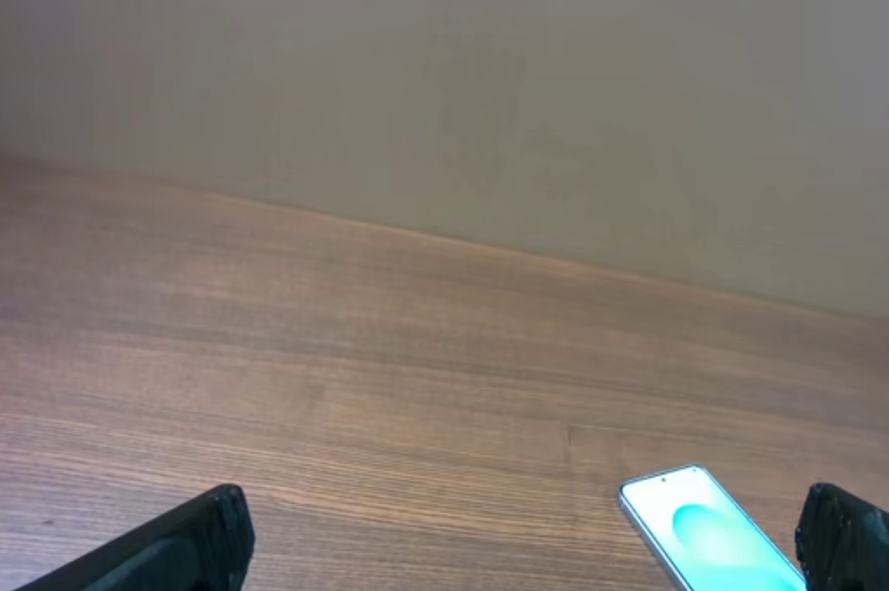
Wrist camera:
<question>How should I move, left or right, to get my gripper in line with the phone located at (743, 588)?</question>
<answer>right</answer>
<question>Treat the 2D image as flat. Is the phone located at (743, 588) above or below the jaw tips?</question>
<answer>Below.</answer>
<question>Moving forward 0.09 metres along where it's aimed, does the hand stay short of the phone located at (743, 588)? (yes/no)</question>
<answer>Yes.</answer>
